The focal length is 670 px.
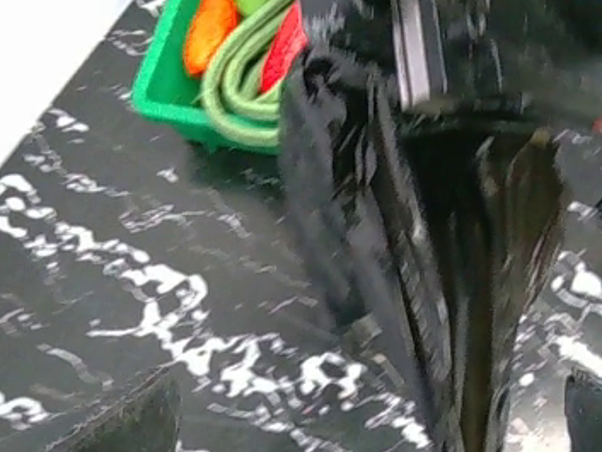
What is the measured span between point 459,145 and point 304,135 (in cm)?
5.3

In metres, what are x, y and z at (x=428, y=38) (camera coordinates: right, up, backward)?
(0.022, 0.032, -0.116)

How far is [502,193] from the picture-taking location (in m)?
0.211

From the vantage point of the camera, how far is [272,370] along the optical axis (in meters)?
0.469

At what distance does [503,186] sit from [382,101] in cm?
5.4

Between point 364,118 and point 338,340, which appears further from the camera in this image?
point 338,340

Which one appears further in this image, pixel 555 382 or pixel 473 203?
pixel 555 382

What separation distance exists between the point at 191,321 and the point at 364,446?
15.6 centimetres

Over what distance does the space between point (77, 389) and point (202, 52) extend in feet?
0.866

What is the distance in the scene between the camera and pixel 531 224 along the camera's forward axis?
207mm

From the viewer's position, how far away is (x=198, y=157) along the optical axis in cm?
54.5

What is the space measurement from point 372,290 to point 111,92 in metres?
0.447

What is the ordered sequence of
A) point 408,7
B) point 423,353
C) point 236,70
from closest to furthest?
point 408,7
point 423,353
point 236,70

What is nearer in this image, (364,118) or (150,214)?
(364,118)

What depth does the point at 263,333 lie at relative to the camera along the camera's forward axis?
18.91 inches

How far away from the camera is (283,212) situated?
51.3cm

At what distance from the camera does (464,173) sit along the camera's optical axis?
213 millimetres

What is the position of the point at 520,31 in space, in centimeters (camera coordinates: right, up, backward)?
(4.1, 3.6, -12.2)

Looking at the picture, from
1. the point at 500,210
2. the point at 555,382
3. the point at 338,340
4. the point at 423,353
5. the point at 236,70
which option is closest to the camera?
the point at 423,353

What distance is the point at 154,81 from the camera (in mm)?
507

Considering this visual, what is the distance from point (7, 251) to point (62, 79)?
0.154 meters

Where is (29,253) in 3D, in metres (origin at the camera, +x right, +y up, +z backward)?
(-0.210, -0.023, -0.545)

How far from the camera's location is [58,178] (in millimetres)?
565
